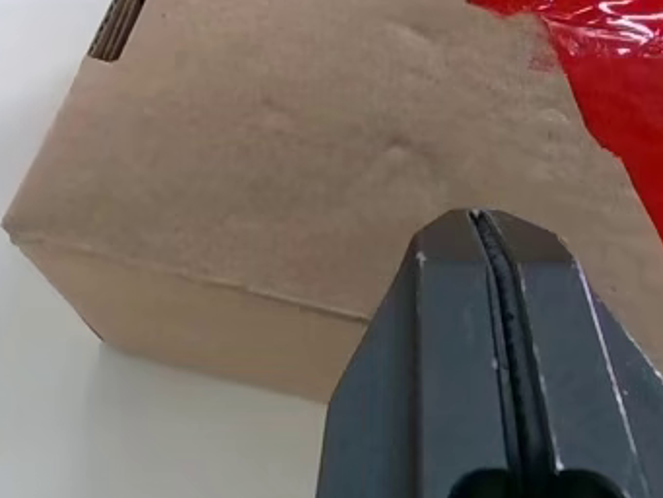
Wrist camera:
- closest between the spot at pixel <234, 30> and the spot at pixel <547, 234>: The spot at pixel <547, 234>.
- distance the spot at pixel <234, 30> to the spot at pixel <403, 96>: 2.7cm.
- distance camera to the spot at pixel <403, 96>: 10.9cm.
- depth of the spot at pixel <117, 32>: 11.3cm.
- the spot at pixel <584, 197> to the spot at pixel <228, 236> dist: 4.9cm.
